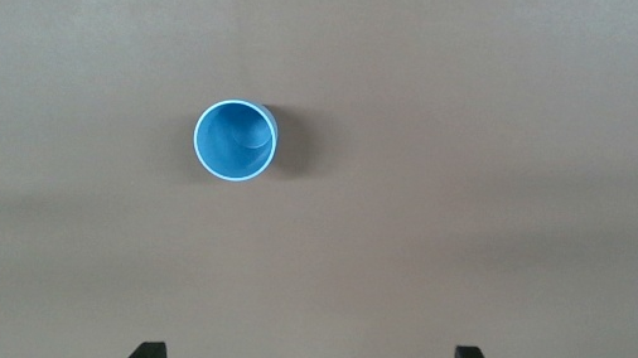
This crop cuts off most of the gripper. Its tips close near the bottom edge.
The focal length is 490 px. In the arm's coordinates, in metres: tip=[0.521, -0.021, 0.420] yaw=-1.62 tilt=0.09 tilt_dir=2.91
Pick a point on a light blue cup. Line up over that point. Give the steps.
Light blue cup: pixel (236, 131)
Spot straight below the gripper: (340, 157)
Error right in the picture ≈ -0.121 m
Error up in the picture ≈ 0.033 m
Picture right, in the arm's axes = (cos(yaw), sin(yaw)) = (cos(-1.62), sin(-1.62)) = (-0.049, -0.999)
Picture up, in the arm's axes = (-sin(yaw), cos(yaw)) = (0.999, -0.049)
Move = error right × picture right + error up × picture up = -0.121 × (-0.049, -0.999) + 0.033 × (0.999, -0.049) = (0.039, 0.119) m
New position = tip + move = (0.521, -0.021) + (0.039, 0.119) = (0.560, 0.098) m
Distance to move = √(0.039² + 0.119²) = 0.125 m
Already lined up (within 0.02 m)? 0.125 ≥ 0.02, so no
